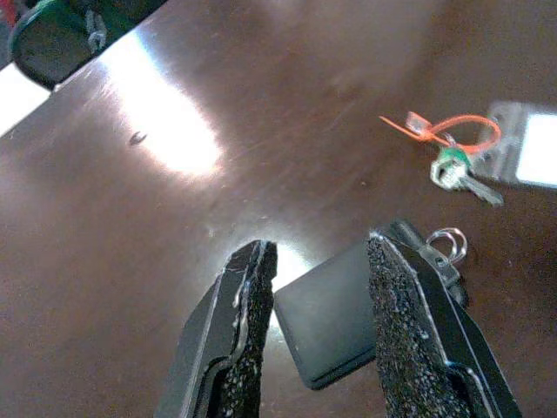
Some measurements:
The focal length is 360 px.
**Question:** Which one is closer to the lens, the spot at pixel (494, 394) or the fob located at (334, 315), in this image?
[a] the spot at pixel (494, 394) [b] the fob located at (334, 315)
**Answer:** a

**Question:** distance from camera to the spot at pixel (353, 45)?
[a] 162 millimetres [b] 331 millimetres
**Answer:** b

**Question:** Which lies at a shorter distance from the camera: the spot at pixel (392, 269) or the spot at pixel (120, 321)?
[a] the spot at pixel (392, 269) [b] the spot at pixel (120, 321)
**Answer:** a

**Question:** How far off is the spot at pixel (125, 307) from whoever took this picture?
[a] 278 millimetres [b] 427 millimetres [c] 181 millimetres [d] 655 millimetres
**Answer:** a

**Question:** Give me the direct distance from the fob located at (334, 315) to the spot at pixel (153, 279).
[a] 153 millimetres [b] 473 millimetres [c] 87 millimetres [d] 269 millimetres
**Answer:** a

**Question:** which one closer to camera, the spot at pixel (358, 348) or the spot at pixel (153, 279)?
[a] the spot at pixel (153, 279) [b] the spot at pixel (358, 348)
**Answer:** b

